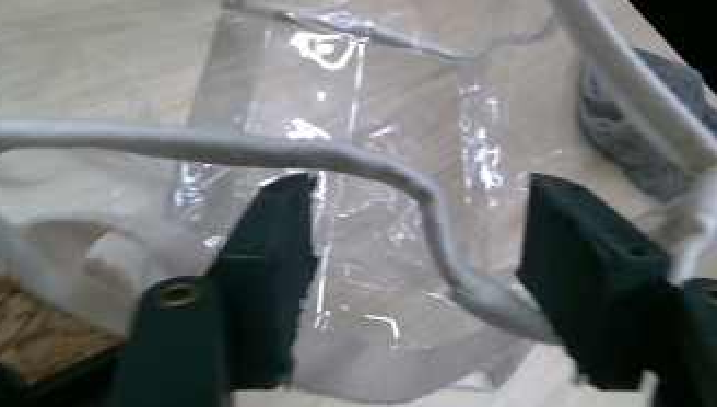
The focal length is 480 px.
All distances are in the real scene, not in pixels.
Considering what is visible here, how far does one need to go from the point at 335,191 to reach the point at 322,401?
119 millimetres

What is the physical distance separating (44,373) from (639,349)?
0.509 feet

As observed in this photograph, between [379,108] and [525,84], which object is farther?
[525,84]

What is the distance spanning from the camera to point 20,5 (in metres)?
0.298

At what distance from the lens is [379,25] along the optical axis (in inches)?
14.50

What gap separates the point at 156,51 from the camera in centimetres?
30.8

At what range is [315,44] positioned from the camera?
1.128 feet

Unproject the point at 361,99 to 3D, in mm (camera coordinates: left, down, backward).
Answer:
(-3, -73, -334)

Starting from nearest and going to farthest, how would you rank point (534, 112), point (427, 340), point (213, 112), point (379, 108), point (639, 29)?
1. point (427, 340)
2. point (213, 112)
3. point (379, 108)
4. point (534, 112)
5. point (639, 29)

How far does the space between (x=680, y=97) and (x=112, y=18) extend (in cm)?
43.3

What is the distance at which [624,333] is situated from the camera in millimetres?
73

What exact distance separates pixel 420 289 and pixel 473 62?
0.650 feet

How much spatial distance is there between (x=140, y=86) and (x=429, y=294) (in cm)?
21.7

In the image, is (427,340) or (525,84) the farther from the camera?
(525,84)

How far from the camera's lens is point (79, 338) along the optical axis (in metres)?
0.159

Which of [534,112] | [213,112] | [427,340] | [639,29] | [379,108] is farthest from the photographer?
[639,29]

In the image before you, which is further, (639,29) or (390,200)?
(639,29)

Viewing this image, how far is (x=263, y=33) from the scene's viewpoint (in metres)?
0.336

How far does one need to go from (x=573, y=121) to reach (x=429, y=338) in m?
0.224

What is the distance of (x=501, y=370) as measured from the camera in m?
0.279

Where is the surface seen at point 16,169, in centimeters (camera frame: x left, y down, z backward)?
(18.2, -1.8, -25.8)

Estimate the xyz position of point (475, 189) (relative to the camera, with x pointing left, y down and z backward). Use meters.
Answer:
(-0.081, -0.010, -0.327)

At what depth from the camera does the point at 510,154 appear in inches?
13.67
